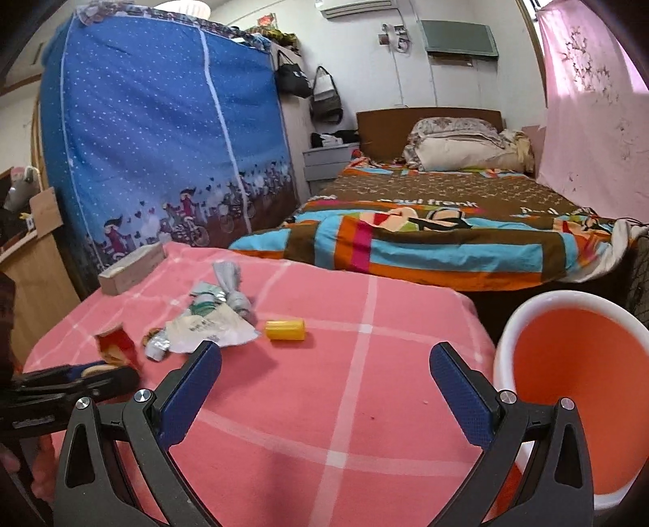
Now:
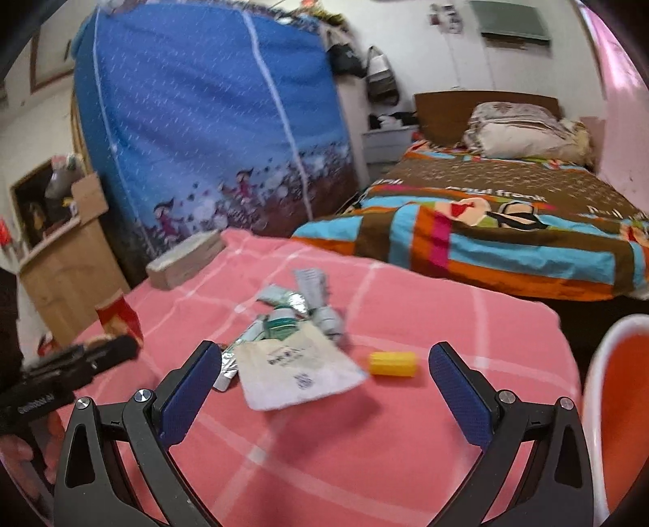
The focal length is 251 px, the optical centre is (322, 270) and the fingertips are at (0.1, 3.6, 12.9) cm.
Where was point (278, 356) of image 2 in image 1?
[197, 325]
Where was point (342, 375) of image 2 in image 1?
[242, 334]
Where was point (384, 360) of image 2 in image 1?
[276, 326]
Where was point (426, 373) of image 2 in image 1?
[316, 337]
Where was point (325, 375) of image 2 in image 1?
[230, 335]
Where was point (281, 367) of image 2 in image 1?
[198, 331]
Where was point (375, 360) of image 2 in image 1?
[269, 326]
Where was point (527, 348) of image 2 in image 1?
[418, 319]
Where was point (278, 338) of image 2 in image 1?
[199, 315]
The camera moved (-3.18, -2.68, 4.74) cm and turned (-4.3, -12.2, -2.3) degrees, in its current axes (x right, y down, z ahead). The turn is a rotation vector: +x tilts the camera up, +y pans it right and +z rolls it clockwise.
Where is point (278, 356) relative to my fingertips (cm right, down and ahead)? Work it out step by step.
In image 1: (197, 325)
Lens distortion: large, but it mostly cancels out here
Corrected for the turn = (197, 325) rotated by (4.3, 12.2, 2.3) degrees = (258, 298)
Shift in y = 298 - 356 = -58 px
Pixels from centre = 298 - 270 = 28 px
Depth = (focal length · move down - pixels from centre · move ahead) / shift = (251 · (-2.68) - 28 · 4.74) / (-58) = (-672.68 - 132.72) / (-58) = -805.4 / (-58) = 13.9 cm
Right of the camera ≈ -2.5 cm
Down from the camera ≈ 5.0 cm
Offset = (right, down, depth) - fingertips = (-2.5, 5.0, 13.9) - (0.1, 3.6, 12.9) = (-2.6, 1.4, 1.0) cm
Between the fingers? maybe
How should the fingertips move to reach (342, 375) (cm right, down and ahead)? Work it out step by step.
In image 1: (242, 334)
Lens distortion: small
Corrected for the turn = (242, 334) rotated by (4.3, 12.2, 2.3) degrees = (297, 310)
Shift in y = 310 - 375 = -65 px
Pixels from centre = 310 - 270 = 40 px
Depth = (focal length · move down - pixels from centre · move ahead) / shift = (251 · (-2.68) - 40 · 4.74) / (-65) = (-672.68 - 189.6) / (-65) = -862.28 / (-65) = 13.3 cm
Right of the camera ≈ 1.2 cm
Down from the camera ≈ 6.0 cm
Offset = (right, down, depth) - fingertips = (1.2, 6.0, 13.3) - (0.1, 3.6, 12.9) = (1.1, 2.4, 0.4) cm
Between the fingers? no
